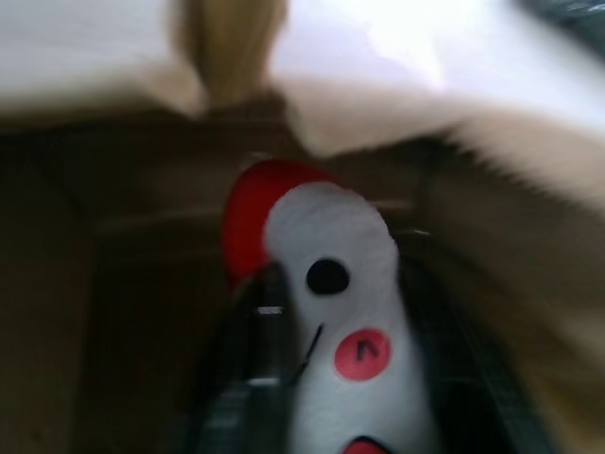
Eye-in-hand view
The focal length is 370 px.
the white plush toy @ (x=345, y=351) distance from viewpoint: 7.6 cm
the spot at (x=369, y=318) distance from viewpoint: 7.8 cm
the spot at (x=332, y=235) distance from viewpoint: 8.8 cm
the spot at (x=371, y=238) distance from viewpoint: 8.8 cm
the spot at (x=440, y=390) distance from viewpoint: 6.8 cm
the spot at (x=445, y=291) distance from viewpoint: 8.1 cm
